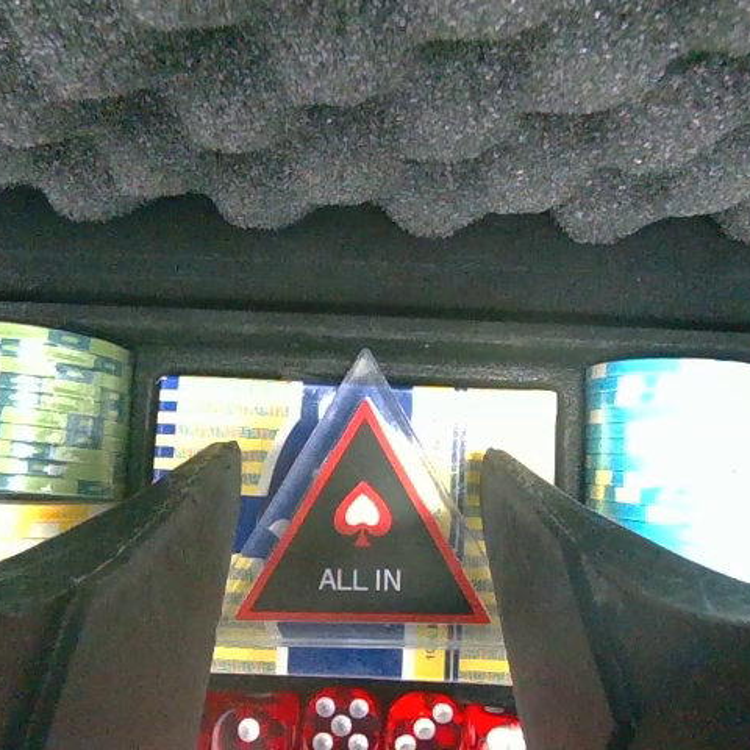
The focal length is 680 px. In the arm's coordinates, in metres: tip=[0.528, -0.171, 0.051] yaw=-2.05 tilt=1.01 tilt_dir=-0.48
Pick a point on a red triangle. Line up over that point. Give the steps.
Red triangle: pixel (363, 417)
Where the gripper would land: (356, 461)
Gap right in the image ≈ 0.001 m
Gap up in the image ≈ 0.009 m
Image right, in the arm's axes = (cos(yaw), sin(yaw)) = (cos(-2.05), sin(-2.05)) = (-0.461, -0.887)
Image up, in the arm's axes = (-sin(yaw), cos(yaw)) = (0.887, -0.461)
Move = gap right × image right + gap up × image up = 0.001 × (-0.461, -0.887) + 0.009 × (0.887, -0.461) = (0.008, -0.005) m
Target = tip + move = (0.528, -0.171) + (0.008, -0.005) = (0.536, -0.176) m
Length of the move = √(0.008² + (-0.005)²) = 0.009 m
Lined up already (within 0.02 m)? 0.009 < 0.02, so yes
